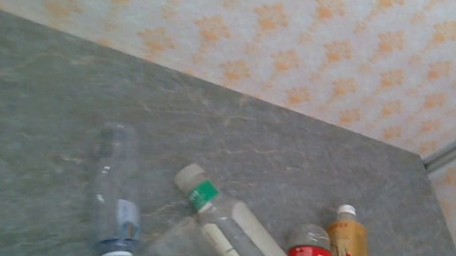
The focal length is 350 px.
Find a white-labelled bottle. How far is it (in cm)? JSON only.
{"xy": [115, 186], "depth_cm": 39.1}
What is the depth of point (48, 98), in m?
0.450
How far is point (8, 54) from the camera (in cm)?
45.1
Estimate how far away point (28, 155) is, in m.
0.403
